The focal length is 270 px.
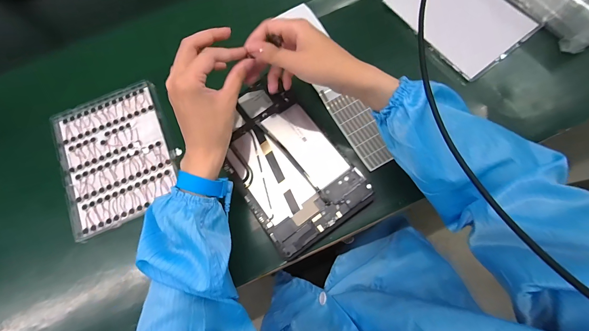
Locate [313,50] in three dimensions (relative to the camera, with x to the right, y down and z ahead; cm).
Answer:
(2.0, -12.2, 28.8)

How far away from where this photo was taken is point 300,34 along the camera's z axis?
0.298 m

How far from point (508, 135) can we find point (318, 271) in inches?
13.97

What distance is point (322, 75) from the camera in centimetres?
29.2

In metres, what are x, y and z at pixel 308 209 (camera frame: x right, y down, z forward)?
(0.019, 0.059, 0.367)

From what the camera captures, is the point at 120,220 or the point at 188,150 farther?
the point at 120,220

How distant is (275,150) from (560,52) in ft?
1.556

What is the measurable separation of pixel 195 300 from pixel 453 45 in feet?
2.025

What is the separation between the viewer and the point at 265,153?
39.2cm

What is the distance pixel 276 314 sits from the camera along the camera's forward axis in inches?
20.76

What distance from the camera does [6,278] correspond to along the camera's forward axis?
15.86 inches

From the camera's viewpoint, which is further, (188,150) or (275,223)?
(275,223)

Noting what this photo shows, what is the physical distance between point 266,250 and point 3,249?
1.324 feet

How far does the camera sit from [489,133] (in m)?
0.300

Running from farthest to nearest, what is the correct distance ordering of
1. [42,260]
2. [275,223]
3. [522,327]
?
[42,260]
[275,223]
[522,327]

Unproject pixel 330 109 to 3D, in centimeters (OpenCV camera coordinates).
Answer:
(5.7, -8.7, 42.6)

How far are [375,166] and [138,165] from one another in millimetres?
362

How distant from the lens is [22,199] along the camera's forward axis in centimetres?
44.6

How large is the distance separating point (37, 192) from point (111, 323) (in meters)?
0.266

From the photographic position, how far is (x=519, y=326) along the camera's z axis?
0.227 m

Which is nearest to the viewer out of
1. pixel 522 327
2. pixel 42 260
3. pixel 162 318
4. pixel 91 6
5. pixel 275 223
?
pixel 522 327

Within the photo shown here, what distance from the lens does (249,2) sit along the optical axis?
62.3cm
